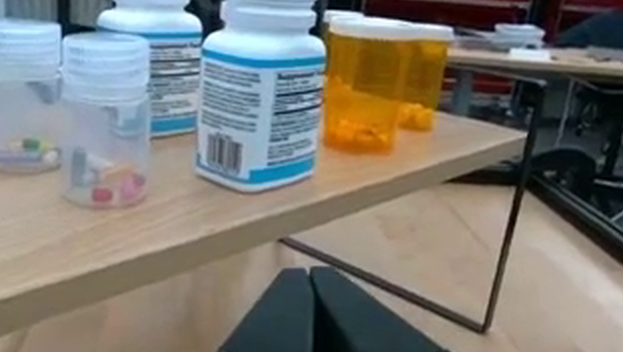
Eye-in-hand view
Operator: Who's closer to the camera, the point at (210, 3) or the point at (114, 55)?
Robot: the point at (114, 55)
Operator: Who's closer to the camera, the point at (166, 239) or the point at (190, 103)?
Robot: the point at (166, 239)
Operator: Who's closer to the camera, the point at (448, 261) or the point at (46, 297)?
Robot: the point at (46, 297)
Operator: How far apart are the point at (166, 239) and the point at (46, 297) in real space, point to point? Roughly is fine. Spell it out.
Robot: two inches
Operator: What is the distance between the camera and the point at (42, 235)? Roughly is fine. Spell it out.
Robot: eight inches
